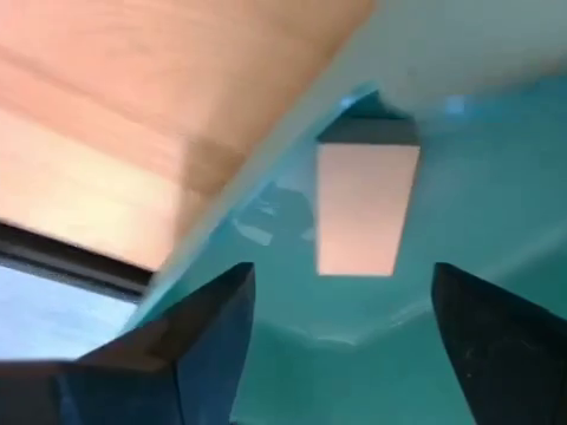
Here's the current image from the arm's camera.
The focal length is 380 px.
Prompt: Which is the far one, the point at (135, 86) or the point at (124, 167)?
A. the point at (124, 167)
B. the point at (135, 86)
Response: A.

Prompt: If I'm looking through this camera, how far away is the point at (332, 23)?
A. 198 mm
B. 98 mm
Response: B.

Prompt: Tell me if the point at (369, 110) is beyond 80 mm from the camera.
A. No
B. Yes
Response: B.

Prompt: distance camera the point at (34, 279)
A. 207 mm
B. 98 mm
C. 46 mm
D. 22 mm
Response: A.

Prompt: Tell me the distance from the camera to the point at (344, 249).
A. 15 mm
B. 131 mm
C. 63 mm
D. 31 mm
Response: B.

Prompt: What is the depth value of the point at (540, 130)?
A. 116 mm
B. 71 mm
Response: A.

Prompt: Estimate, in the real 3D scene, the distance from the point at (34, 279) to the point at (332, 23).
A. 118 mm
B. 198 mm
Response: B.

